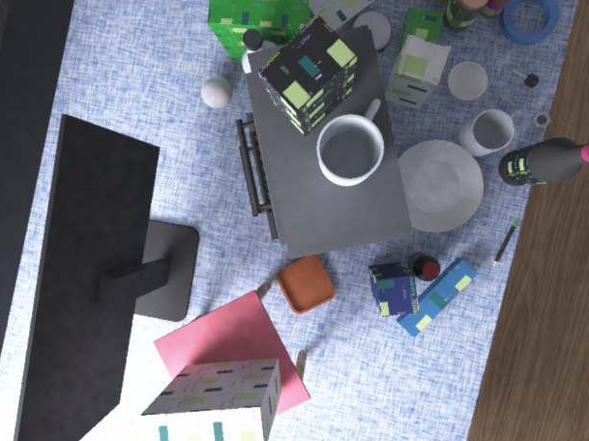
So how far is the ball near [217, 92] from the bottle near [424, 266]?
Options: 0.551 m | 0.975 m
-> 0.551 m
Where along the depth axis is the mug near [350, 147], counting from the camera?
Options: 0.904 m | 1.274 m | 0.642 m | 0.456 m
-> 0.642 m
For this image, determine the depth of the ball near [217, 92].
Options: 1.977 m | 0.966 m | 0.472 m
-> 0.966 m
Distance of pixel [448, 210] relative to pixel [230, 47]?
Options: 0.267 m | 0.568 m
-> 0.568 m
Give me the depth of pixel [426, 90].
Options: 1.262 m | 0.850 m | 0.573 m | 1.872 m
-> 0.850 m
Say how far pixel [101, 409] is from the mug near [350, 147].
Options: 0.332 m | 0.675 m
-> 0.675 m
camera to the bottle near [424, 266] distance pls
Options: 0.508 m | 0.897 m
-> 0.897 m
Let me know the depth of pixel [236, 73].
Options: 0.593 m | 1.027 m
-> 1.027 m
